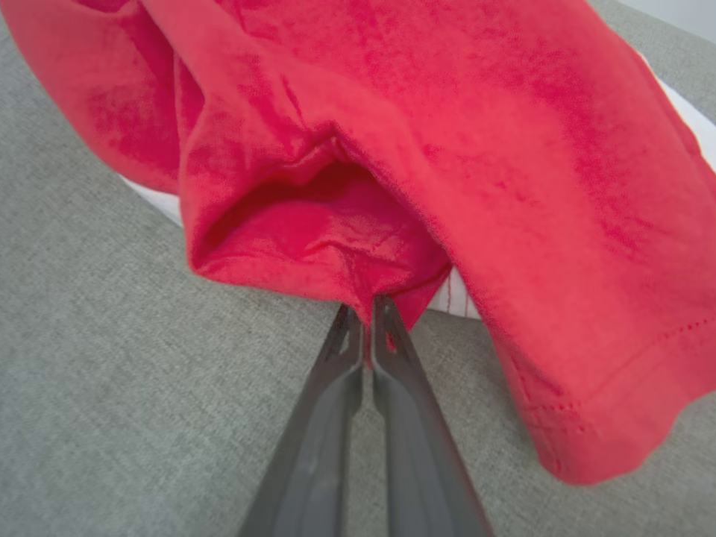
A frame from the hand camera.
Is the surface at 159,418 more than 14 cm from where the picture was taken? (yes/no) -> no
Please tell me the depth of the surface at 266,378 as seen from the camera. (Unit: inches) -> 4.1 in
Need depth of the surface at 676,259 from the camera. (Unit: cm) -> 9.0 cm
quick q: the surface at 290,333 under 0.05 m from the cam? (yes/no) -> no
